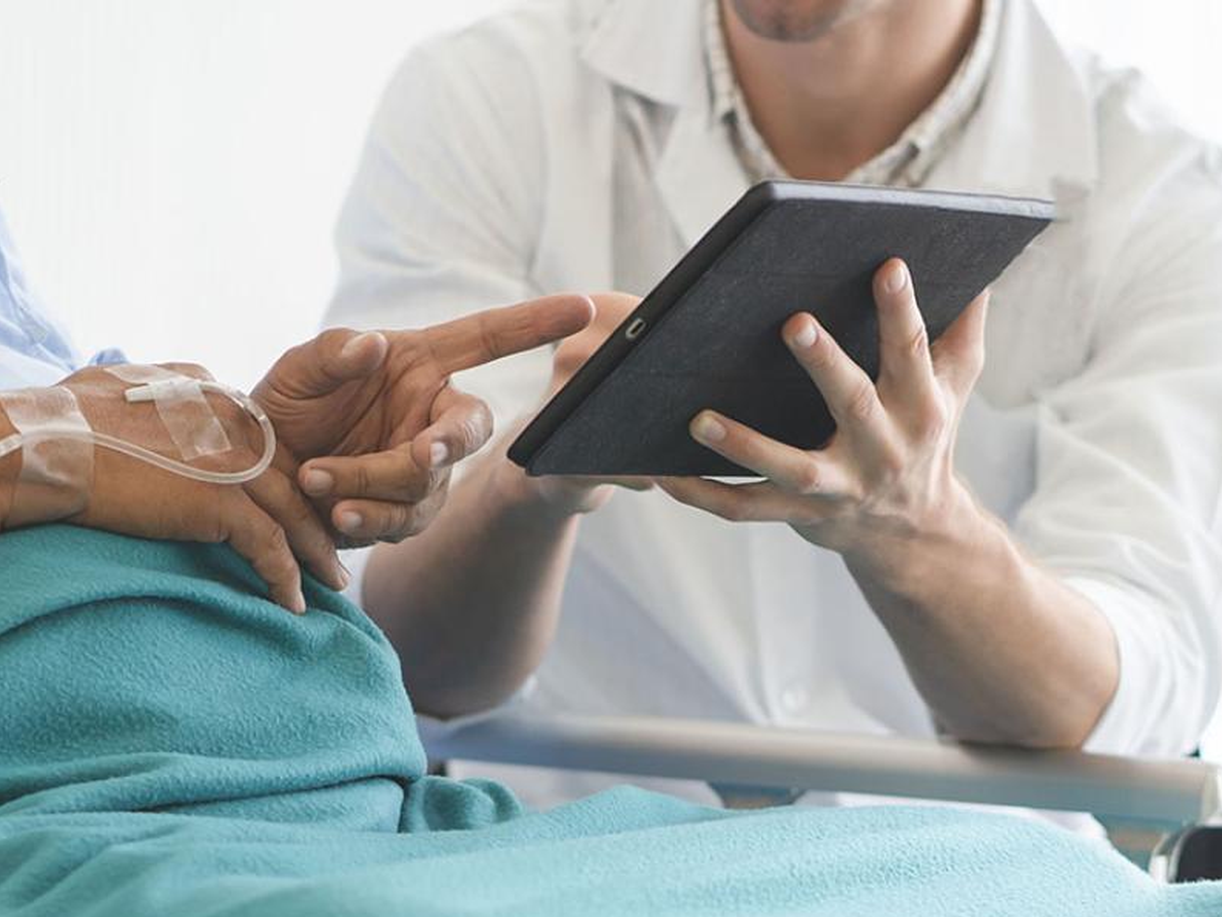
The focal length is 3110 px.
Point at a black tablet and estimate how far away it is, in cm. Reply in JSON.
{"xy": [752, 309], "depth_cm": 140.0}
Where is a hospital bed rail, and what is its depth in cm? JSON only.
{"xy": [785, 757], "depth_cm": 164.6}
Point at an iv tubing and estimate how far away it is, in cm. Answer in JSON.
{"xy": [3, 449], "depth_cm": 131.8}
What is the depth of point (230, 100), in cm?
230.3
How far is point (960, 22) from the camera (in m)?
2.065
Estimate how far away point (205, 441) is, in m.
1.420
